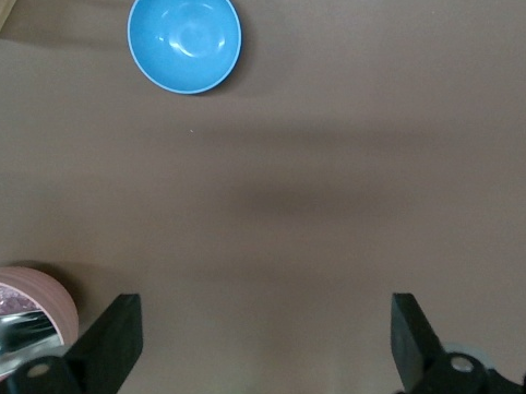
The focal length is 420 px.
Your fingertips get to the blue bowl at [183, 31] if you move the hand 131 mm to the left, 170 mm up and 386 mm forward.
